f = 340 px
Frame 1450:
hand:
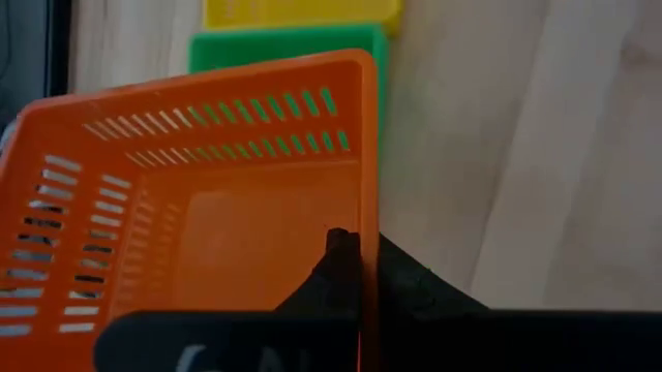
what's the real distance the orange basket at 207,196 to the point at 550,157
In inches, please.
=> 9.2 inches
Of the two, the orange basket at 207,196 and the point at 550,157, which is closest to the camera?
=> The orange basket at 207,196
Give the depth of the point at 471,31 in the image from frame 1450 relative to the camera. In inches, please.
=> 9.8 inches
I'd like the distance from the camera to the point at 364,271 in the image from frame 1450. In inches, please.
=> 3.3 inches
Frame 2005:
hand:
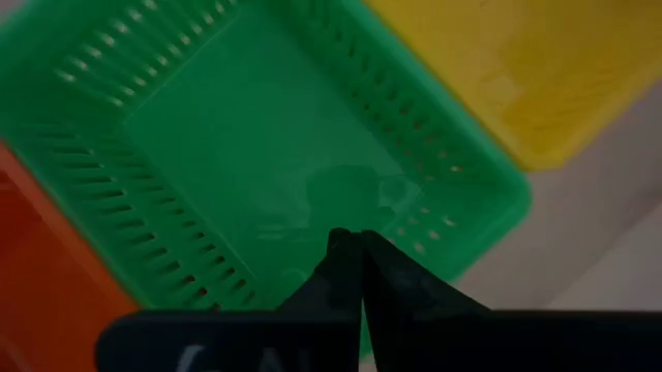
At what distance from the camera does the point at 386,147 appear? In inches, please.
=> 6.7 inches
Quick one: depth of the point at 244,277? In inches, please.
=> 6.5 inches
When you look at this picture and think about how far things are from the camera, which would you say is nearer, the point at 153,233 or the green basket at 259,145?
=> The point at 153,233
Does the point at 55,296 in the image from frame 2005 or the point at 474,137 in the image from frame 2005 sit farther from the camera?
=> The point at 55,296 in the image from frame 2005
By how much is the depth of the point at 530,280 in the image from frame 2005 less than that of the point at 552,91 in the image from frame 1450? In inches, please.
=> 2.4 inches
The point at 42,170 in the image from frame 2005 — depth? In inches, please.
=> 4.3 inches
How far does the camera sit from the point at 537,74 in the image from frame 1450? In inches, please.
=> 9.3 inches
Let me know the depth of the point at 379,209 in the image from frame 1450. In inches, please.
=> 11.4 inches
